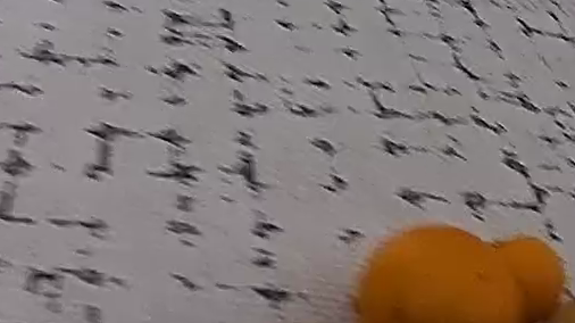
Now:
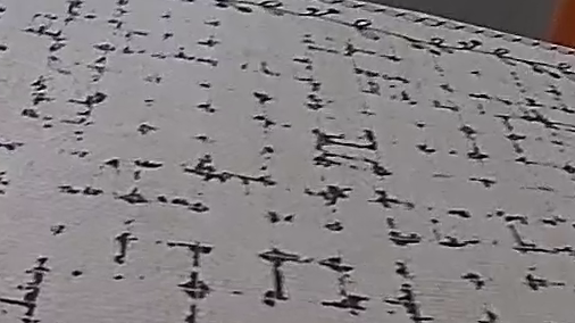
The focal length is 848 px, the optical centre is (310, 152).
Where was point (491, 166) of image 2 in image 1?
[358, 39]
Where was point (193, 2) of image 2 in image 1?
out of view
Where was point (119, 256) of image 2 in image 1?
out of view
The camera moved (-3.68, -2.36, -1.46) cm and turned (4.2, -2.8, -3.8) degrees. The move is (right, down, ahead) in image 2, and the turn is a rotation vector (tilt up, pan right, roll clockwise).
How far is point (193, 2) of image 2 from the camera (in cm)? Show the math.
Match in image 1: out of view, so can't triangulate
Estimated depth ≈ 40.6 cm
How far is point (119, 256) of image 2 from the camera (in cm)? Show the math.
Match in image 1: out of view, so can't triangulate
Estimated depth ≈ 24.2 cm
